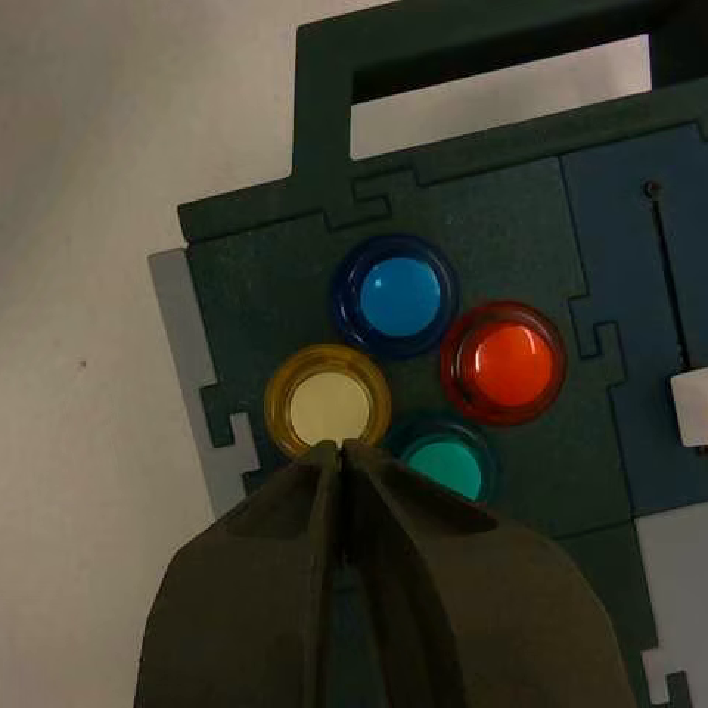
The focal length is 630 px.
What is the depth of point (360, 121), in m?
0.24
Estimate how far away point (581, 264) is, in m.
0.16
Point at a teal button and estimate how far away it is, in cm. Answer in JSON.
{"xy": [441, 460], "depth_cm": 15.8}
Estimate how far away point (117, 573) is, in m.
0.26
